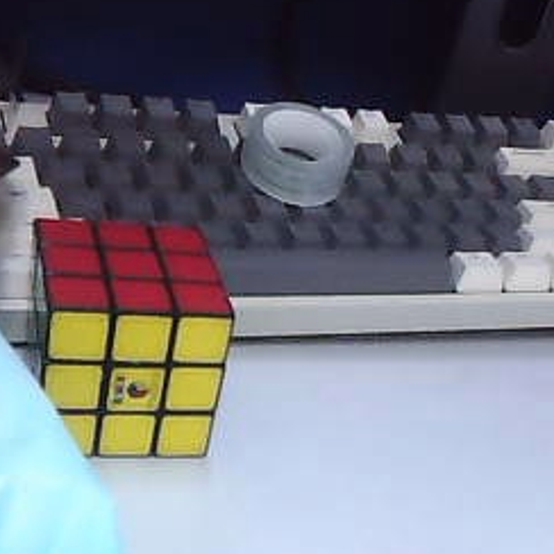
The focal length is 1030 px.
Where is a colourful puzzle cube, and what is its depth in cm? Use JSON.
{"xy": [137, 305], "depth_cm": 29.9}
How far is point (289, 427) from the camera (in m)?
0.37
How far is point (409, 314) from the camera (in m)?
0.42
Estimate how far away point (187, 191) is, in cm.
41.4
